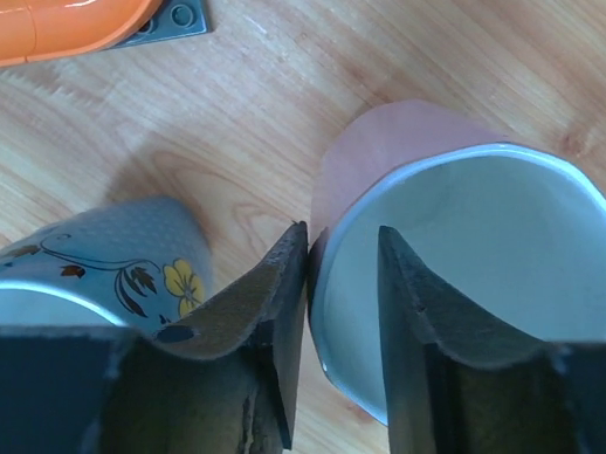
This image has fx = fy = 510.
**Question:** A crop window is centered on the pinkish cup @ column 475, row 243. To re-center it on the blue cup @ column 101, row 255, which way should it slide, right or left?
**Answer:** Left.

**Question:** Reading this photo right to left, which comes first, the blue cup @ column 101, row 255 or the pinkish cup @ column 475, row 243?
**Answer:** The pinkish cup.

